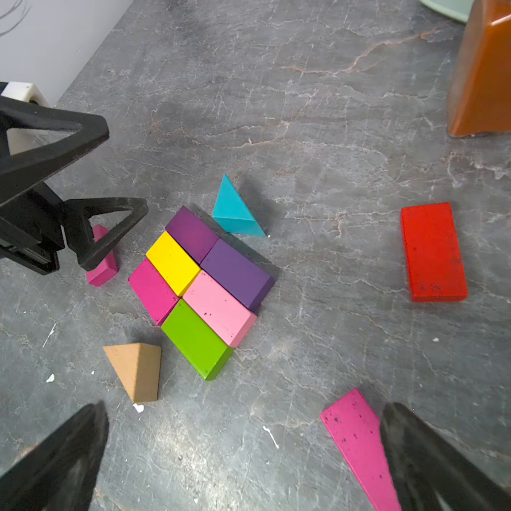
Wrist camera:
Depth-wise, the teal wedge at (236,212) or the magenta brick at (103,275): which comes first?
teal wedge

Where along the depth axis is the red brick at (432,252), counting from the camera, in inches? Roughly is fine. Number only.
7

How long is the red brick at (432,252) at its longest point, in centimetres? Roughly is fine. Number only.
6

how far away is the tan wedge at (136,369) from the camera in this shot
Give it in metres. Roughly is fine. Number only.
0.22

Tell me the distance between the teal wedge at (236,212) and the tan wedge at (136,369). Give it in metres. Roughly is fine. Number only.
0.14

